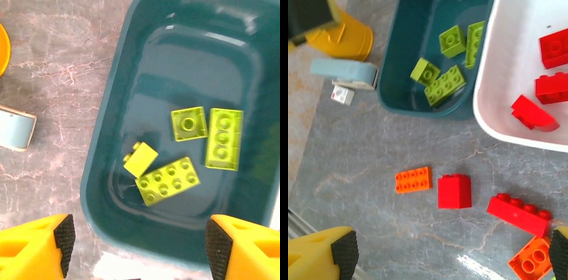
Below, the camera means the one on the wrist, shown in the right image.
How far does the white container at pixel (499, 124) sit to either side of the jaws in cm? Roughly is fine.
right: 5
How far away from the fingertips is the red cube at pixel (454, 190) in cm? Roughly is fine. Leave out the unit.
20
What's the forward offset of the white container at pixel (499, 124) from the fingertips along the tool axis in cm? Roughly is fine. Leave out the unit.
19
